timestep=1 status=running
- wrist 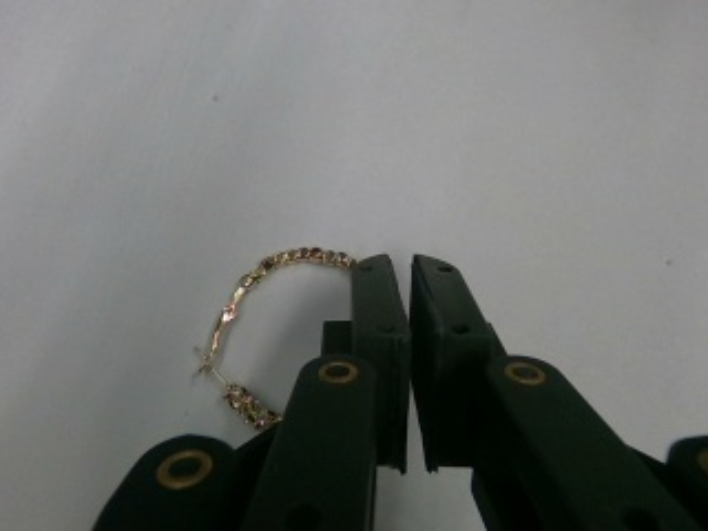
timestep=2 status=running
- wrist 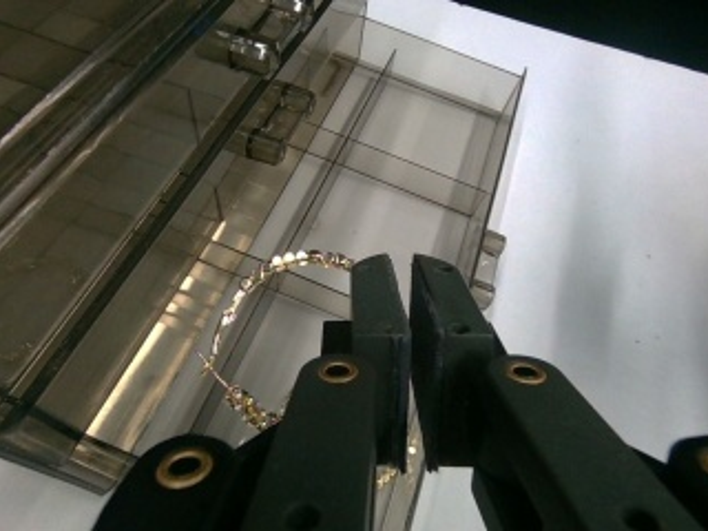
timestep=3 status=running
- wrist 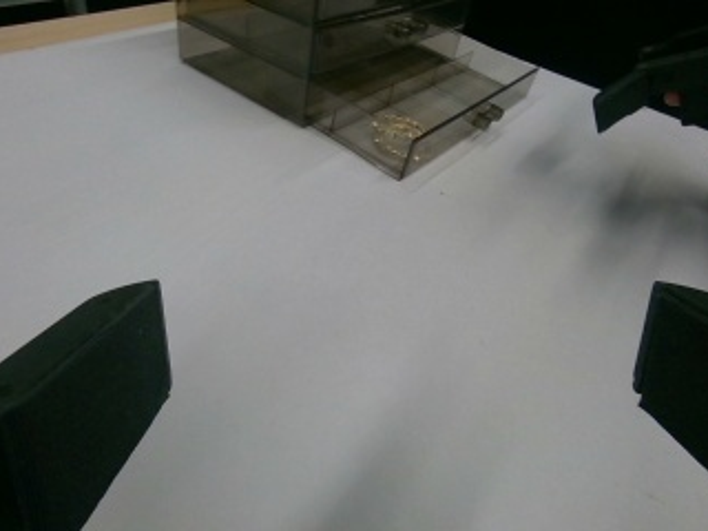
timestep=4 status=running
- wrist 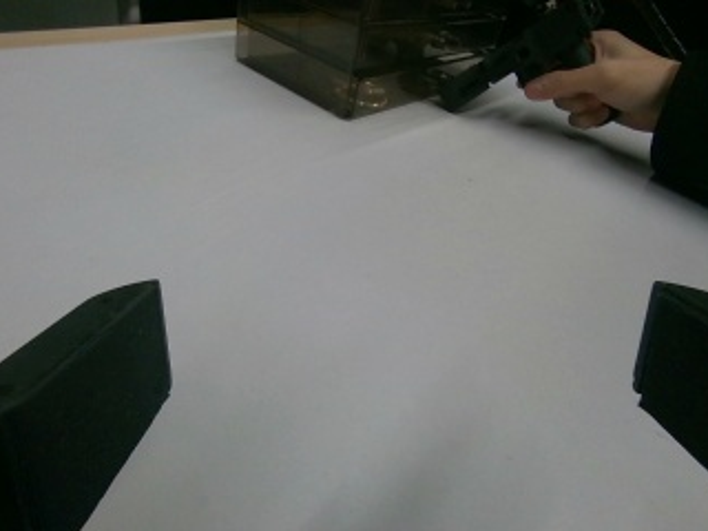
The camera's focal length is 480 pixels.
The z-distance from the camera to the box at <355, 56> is 14 inches.
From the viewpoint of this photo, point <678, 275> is 12 inches away.
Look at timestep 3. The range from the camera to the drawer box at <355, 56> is 14 inches.
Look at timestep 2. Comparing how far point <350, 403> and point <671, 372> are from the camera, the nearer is point <350, 403>.
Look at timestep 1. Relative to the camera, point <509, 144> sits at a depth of 5 inches.
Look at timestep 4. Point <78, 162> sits 10 inches from the camera.
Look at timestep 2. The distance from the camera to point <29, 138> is 3 inches.
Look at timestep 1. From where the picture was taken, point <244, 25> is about 5 inches away.
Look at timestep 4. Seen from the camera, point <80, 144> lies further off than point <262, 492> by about 5 inches.
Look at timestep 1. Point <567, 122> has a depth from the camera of 5 inches.
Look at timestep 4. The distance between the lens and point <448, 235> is 11 inches.
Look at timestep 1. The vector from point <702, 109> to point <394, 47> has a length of 4 inches.
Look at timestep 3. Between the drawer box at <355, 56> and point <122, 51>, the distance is 7 inches.
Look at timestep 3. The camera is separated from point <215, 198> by 11 inches.
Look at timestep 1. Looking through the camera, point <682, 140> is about 5 inches away.
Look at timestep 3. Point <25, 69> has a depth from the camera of 13 inches.
